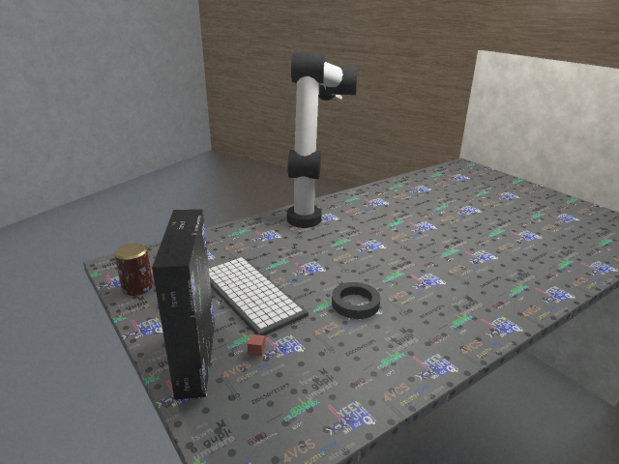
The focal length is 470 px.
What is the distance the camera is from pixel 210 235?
4.607ft

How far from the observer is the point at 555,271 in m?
1.255

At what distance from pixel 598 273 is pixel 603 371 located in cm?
76.7

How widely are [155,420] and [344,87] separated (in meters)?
1.337

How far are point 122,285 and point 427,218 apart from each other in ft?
3.083

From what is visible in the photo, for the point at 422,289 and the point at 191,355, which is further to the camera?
the point at 422,289

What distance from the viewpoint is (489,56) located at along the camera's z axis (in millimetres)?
1828

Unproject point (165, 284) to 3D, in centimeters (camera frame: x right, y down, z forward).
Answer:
(-22.6, 8.3, 73.4)

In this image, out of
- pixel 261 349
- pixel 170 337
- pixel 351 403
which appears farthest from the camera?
pixel 261 349

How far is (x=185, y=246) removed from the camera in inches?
30.52

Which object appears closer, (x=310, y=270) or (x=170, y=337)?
(x=170, y=337)

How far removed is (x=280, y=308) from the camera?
107.1 cm

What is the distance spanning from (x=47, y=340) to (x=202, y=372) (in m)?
1.586

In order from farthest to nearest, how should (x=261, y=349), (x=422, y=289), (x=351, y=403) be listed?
(x=422, y=289), (x=261, y=349), (x=351, y=403)

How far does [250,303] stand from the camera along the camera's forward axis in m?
1.083

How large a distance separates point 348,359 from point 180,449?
0.359 meters

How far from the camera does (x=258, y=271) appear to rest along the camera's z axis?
3.966 ft

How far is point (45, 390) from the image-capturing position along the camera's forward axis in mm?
1818

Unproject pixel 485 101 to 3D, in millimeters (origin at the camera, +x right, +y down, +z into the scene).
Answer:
(712, -532, 1897)

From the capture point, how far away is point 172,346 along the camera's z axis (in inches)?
31.24

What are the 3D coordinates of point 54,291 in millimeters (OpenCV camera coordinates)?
(-1304, 304, 2391)

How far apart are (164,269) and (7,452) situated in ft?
4.443

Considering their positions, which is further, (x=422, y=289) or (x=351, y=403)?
(x=422, y=289)
